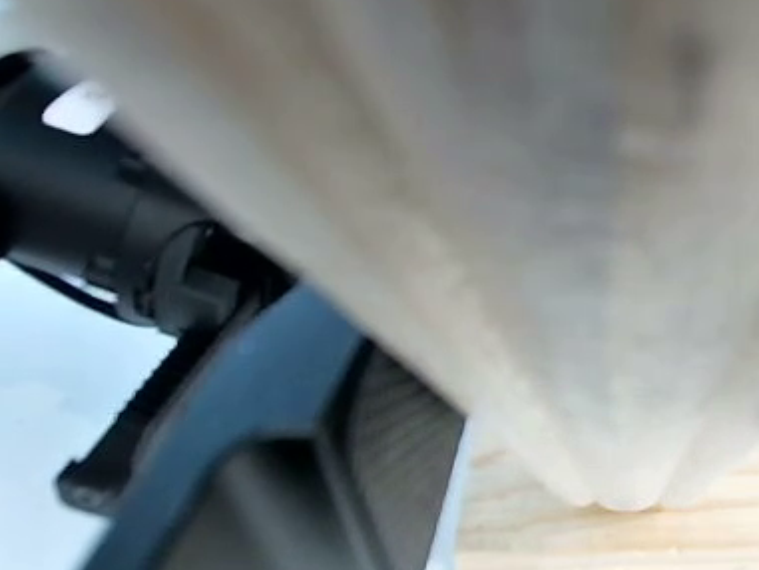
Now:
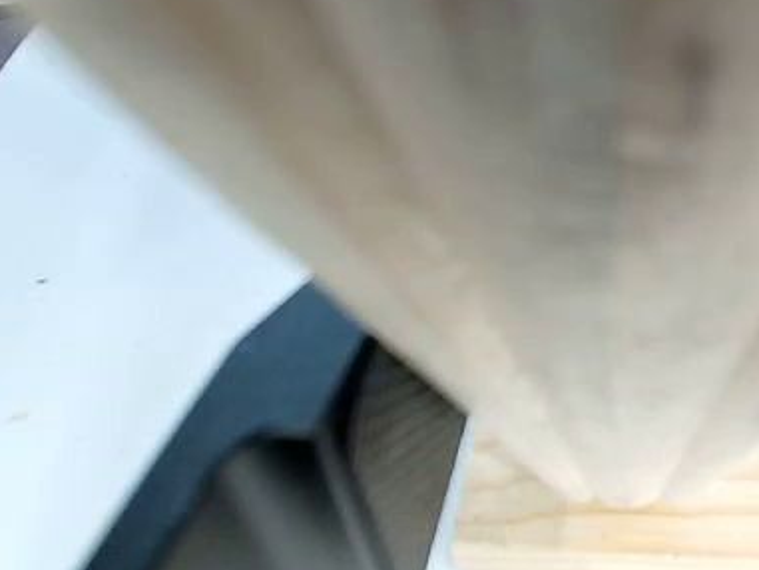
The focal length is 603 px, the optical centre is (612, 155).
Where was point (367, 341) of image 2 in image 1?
on the gripper
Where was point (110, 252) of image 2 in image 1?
[50, 323]
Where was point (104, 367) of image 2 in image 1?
[64, 427]
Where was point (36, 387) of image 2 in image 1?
out of view
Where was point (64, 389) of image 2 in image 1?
[23, 455]
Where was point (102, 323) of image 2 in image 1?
[54, 388]
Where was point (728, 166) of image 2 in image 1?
moved
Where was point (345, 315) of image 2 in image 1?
on the gripper
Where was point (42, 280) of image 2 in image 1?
out of view
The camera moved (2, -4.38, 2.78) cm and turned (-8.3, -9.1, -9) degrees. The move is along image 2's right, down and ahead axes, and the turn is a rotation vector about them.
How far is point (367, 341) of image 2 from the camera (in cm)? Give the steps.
Same point in image 1: it moves with the camera, so can't triangulate
Depth by eye ≈ 6.0 cm
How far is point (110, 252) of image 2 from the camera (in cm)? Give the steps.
Same point in image 1: (50, 323)
Lens distortion: small
With the camera's turn undone = (50, 323) rotated by (8.3, 9.1, 9) degrees = (205, 148)
Parallax in y = 148 − 252 = -104 px
Pixels from centre = 148 − 155 = -7 px
Depth = (focal length × move down − pixels from centre × move ahead) / parallax = (603 × (-4.38) − (-7) × 2.78) / (-104) = (-2641.14 − (-19.46)) / (-104) = -2621.68 / (-104) = 25.2 cm
